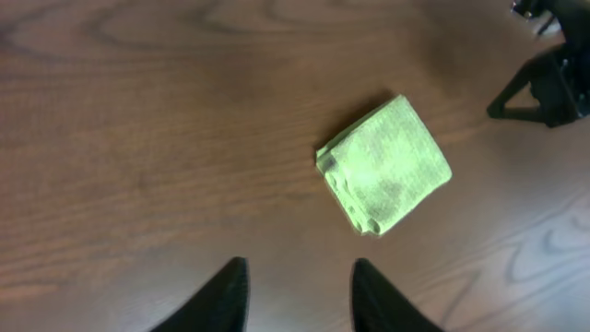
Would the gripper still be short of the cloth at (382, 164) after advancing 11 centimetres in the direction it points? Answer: Yes
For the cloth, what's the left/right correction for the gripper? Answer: Taken left-right from the claw, the cloth is located 10.4 centimetres right.
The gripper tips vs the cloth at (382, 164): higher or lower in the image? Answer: In the image, the gripper tips appear lower than the cloth at (382, 164).
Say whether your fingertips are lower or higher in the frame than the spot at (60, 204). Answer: In the frame, the fingertips appear lower than the spot at (60, 204).
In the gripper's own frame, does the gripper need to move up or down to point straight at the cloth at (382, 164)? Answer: To aim directly at the cloth at (382, 164), the end effector must shift, in its own frame, down.
